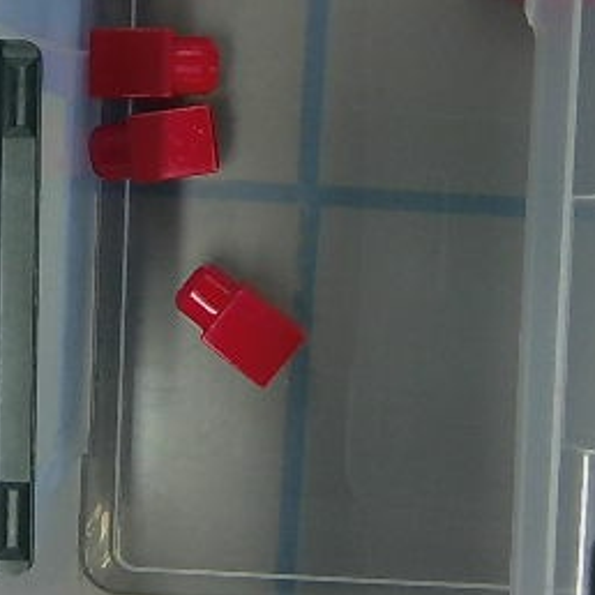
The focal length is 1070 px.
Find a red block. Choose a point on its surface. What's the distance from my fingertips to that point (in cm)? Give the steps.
Where the fingertips would meet: pixel (257, 567), depth ≈ 16.0 cm
Red block: pixel (247, 330), depth ≈ 47.5 cm
Ahead = object depth − fingertip depth = 47.5 − 16.0 = 31.5 cm
Right of the fingertips ≈ 2.0 cm
Down from the fingertips ≈ 0.8 cm
Total distance = √(ahead² + right² + down²) = √(31.5² + 2.0² + 0.8²) = 31.6 cm
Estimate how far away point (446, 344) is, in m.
0.51
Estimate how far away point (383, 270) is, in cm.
50.7
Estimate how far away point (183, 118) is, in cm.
47.0
